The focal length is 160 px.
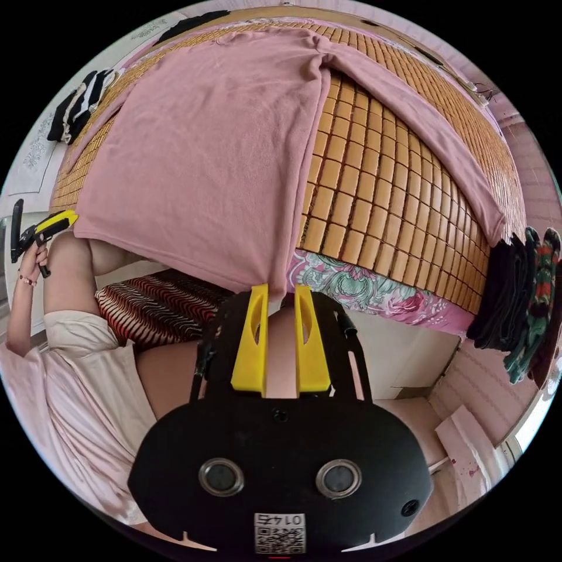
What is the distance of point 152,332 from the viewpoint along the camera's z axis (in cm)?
25.9

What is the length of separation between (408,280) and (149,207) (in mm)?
396

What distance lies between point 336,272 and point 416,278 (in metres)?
0.128

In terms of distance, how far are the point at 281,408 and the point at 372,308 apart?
23.3cm

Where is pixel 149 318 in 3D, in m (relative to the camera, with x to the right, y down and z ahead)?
(-0.287, 0.067, 0.284)

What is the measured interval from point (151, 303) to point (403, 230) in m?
0.517

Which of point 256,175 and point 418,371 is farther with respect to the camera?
point 418,371

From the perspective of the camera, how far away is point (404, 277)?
19.3 cm

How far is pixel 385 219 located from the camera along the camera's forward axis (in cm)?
17.8

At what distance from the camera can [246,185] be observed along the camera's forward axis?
6.76 inches

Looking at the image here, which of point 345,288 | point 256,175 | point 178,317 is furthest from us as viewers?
point 178,317

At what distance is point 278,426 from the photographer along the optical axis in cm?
4.1

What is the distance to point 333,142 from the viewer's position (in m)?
0.159

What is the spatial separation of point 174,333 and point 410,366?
1299 millimetres

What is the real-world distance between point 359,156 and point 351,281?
0.565ft

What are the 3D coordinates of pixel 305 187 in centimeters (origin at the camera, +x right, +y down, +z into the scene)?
(2.8, -11.7, 17.3)

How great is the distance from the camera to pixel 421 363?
831mm

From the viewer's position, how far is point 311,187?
0.176 m

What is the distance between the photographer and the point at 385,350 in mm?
805

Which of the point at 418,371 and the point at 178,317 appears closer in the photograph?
the point at 178,317

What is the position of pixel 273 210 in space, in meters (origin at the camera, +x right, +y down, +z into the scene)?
(-0.010, -0.088, 0.178)

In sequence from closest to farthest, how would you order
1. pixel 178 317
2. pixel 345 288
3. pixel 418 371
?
pixel 345 288 < pixel 178 317 < pixel 418 371

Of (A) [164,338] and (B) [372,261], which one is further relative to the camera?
(A) [164,338]
